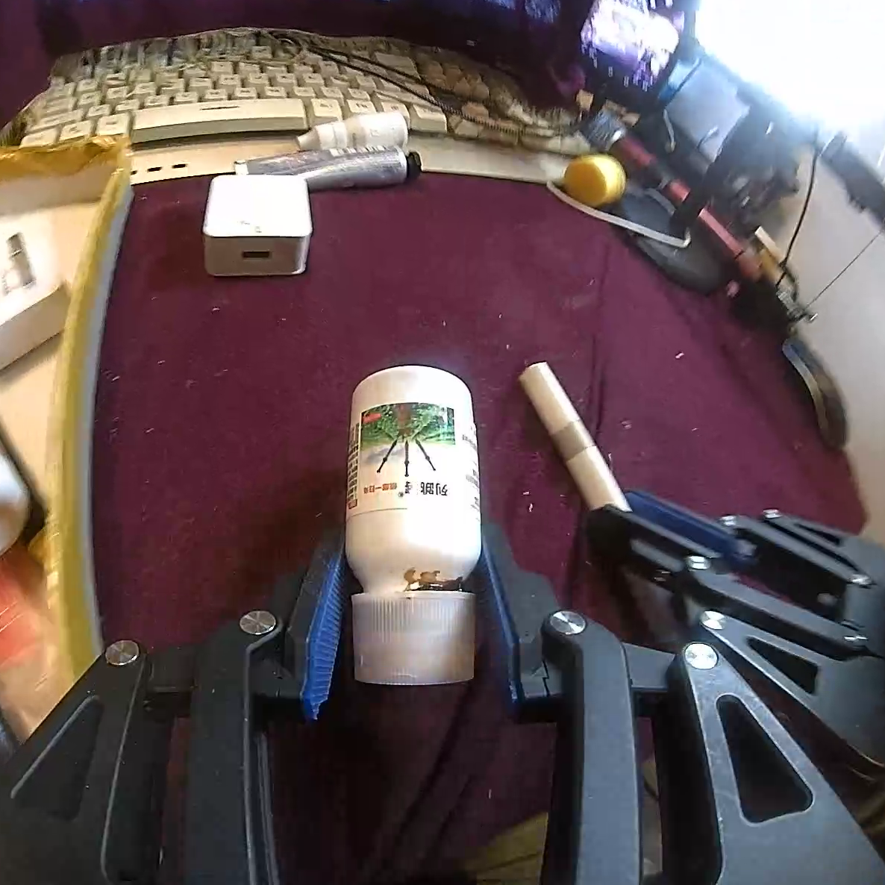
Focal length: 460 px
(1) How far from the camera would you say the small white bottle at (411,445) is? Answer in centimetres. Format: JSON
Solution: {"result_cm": 10.8}
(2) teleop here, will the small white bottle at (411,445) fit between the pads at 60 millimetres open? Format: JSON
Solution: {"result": true}
